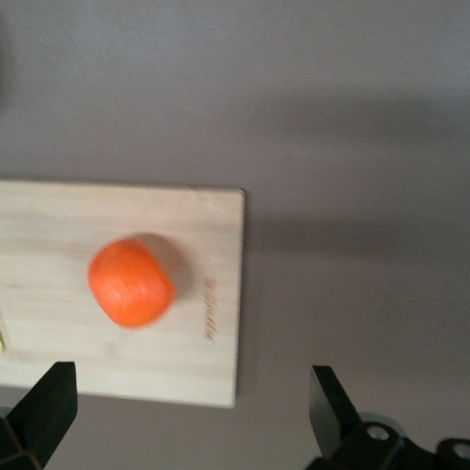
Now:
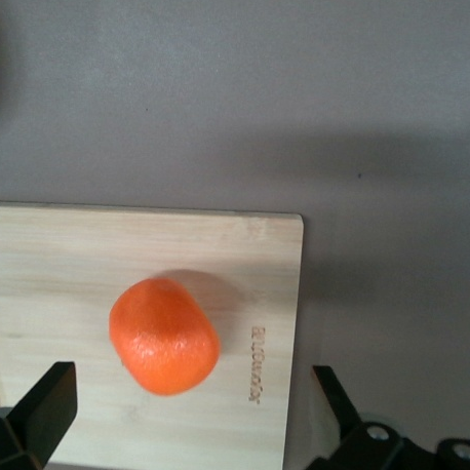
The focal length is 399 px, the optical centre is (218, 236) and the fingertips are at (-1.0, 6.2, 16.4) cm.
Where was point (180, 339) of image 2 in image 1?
[142, 286]
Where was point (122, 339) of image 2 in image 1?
[98, 287]
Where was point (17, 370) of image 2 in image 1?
[18, 315]
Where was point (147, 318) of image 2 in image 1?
[116, 271]
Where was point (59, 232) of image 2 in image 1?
[47, 202]
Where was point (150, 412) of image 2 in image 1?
[126, 348]
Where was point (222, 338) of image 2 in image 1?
[180, 287]
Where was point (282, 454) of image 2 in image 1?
[233, 382]
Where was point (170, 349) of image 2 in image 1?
[135, 295]
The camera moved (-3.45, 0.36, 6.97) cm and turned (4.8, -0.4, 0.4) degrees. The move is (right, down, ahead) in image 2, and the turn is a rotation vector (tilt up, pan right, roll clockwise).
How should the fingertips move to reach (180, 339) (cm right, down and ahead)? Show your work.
In image 1: (142, 286)
Lens distortion: small
Without the rotation = (142, 286) rotated by (-4.8, 0.4, -0.4) degrees = (144, 321)
Disparity in x = 144 - 180 = -36 px
Pixels from centre = 144 - 218 = -74 px
Depth = (focal length · move right - pixels from centre · move ahead) / disparity = (399 · (-3.45) - (-74) · 6.97) / (-36) = (-1376.55 - (-515.78)) / (-36) = -860.77 / (-36) = 23.9 cm
Right of the camera = (x - centre x) · depth / focal length = (180 - 218) · 23.9 / 399 = -2.3 cm
Down from the camera = (y - centre y) · depth / focal length = (339 - 236) · 23.9 / 399 = 6.2 cm
From the fingertips = (right, down, depth) - fingertips = (-2.3, 6.2, 23.9) - (-1.0, 6.2, 16.4) = (-1.3, 0.0, 7.5) cm
Between the fingers? no
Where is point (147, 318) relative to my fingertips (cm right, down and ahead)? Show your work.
In image 1: (116, 271)
Lens distortion: small
Without the rotation = (116, 271) rotated by (-4.8, 0.4, -0.4) degrees = (118, 306)
Disparity in x = 118 - 147 = -29 px
Pixels from centre = 118 - 218 = -100 px
Depth = (focal length · move right - pixels from centre · move ahead) / disparity = (399 · (-3.45) - (-100) · 6.97) / (-29) = (-1376.55 - (-697)) / (-29) = -679.55 / (-29) = 23.4 cm
Right of the camera = (x - centre x) · depth / focal length = (147 - 218) · 23.4 / 399 = -4.2 cm
Down from the camera = (y - centre y) · depth / focal length = (318 - 236) · 23.4 / 399 = 4.8 cm
From the fingertips = (right, down, depth) - fingertips = (-4.2, 4.8, 23.4) - (-1.0, 6.2, 16.4) = (-3.2, -1.4, 7.0) cm
Between the fingers? no
